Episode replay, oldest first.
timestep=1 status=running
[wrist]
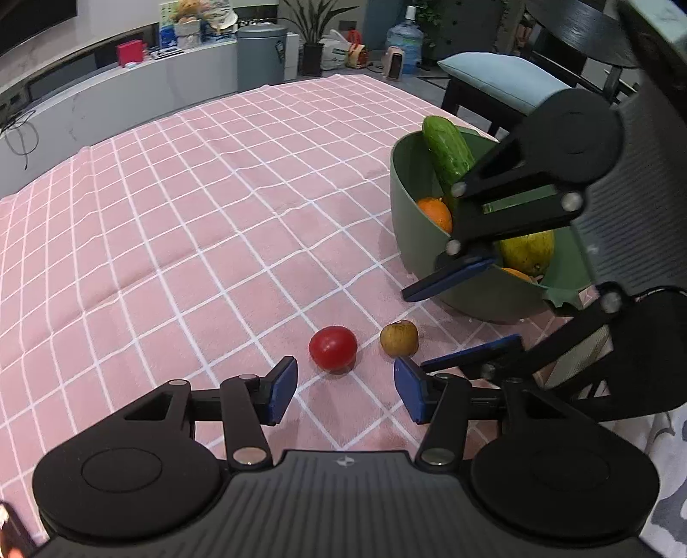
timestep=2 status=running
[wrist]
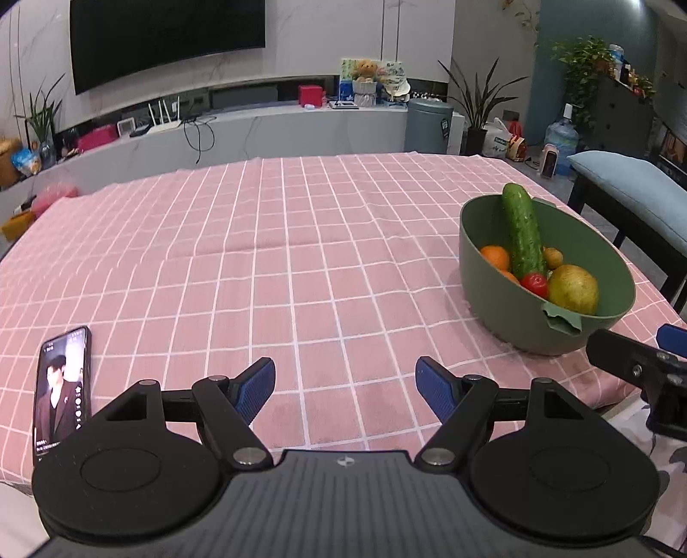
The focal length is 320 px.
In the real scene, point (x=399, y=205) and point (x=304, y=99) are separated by 153.1 cm, point to point.
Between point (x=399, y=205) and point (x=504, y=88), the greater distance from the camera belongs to point (x=504, y=88).
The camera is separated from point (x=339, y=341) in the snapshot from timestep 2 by 26.9 cm.
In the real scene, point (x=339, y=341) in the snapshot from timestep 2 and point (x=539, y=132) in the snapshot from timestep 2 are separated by 273.3 cm, point to point.
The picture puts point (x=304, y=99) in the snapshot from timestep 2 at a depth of 161.3 cm.
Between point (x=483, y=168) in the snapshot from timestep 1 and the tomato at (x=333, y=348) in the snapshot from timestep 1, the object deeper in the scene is the tomato at (x=333, y=348) in the snapshot from timestep 1.
